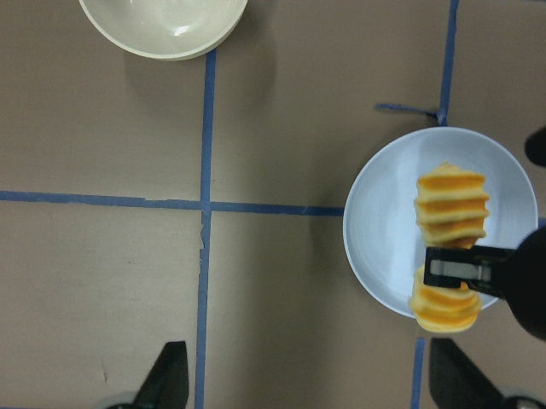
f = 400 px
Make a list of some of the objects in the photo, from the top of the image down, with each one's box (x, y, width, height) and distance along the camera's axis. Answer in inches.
white plate: [79, 0, 168, 60], 15.5 in
white plate: [343, 127, 195, 190], 16.8 in

